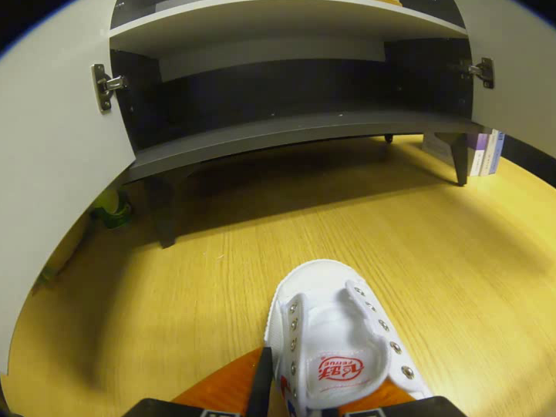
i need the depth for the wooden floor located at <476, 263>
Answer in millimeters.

About 197 millimeters from the camera.

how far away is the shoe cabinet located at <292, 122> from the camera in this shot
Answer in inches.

About 10.2 inches from the camera.

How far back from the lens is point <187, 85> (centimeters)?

I'd estimate 41.6 centimeters.

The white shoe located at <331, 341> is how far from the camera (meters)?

Maybe 0.117 meters.

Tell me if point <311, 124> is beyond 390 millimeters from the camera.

no

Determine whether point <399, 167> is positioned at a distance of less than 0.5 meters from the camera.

yes

